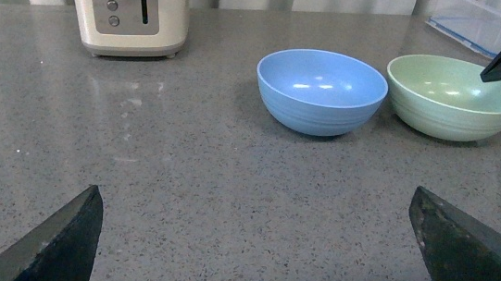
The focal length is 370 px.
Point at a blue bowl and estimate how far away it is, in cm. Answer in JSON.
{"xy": [320, 92], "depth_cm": 43.7}
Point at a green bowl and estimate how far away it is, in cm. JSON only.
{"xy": [444, 91], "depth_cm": 44.7}
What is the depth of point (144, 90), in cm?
45.7
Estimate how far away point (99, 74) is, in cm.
48.9
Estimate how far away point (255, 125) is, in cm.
39.8
